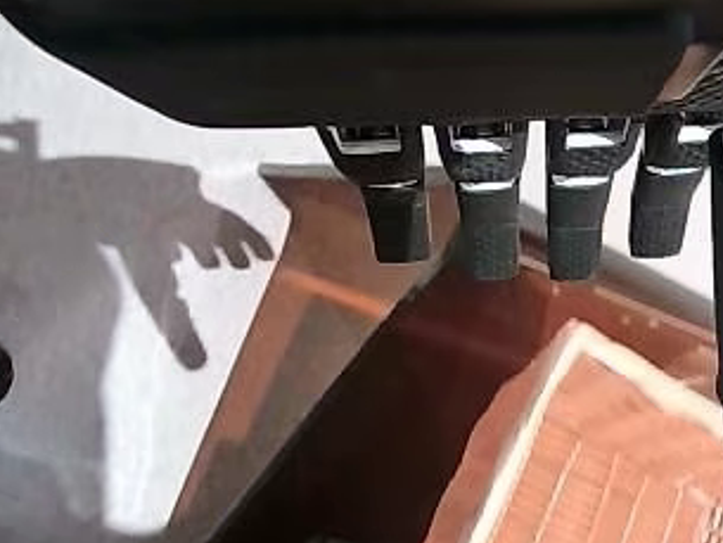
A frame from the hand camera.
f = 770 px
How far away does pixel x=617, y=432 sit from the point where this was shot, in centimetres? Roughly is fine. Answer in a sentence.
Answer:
From where the picture was taken, pixel x=617, y=432 is about 37 cm away.
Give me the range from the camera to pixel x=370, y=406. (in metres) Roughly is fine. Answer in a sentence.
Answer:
Along the camera's viewing axis, pixel x=370, y=406 is 0.40 m out.
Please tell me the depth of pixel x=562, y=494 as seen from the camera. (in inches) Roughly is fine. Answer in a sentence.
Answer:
From where the picture was taken, pixel x=562, y=494 is about 15 in away.
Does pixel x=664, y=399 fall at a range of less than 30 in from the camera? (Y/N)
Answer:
Y.
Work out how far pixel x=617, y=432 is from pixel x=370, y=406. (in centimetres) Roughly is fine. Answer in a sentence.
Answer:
The segment joining pixel x=617, y=432 and pixel x=370, y=406 has a length of 13 cm.
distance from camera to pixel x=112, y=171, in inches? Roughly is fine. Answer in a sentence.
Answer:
The estimated depth of pixel x=112, y=171 from the camera is 24 in.
